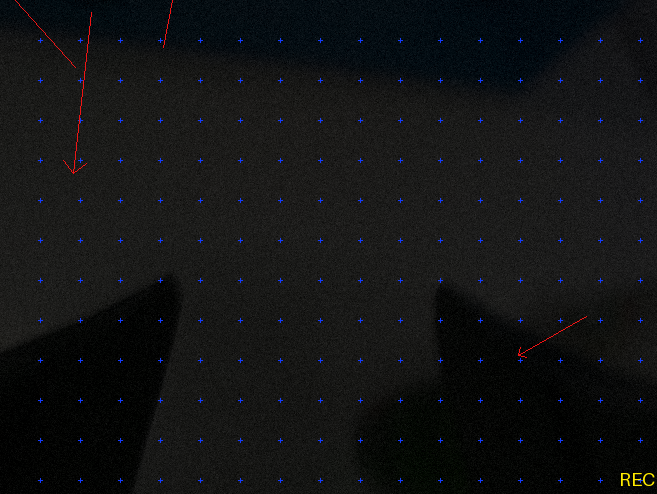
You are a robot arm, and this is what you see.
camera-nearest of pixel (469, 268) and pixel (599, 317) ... pixel (599, 317)
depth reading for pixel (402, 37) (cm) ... 45
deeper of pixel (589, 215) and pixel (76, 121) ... pixel (589, 215)
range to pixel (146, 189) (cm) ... 30
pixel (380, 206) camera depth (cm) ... 38
